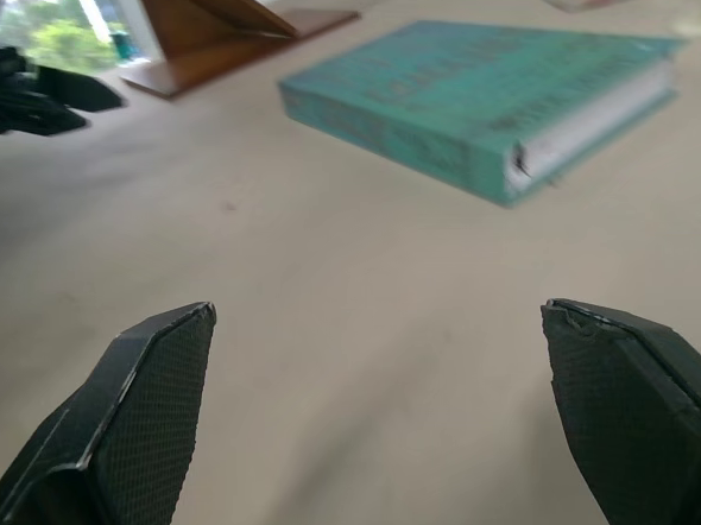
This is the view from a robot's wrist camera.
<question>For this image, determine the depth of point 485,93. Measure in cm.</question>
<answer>26.6</answer>
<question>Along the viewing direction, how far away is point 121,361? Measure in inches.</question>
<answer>2.7</answer>
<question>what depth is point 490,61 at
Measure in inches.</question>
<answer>12.0</answer>
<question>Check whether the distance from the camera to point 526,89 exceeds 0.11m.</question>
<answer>yes</answer>
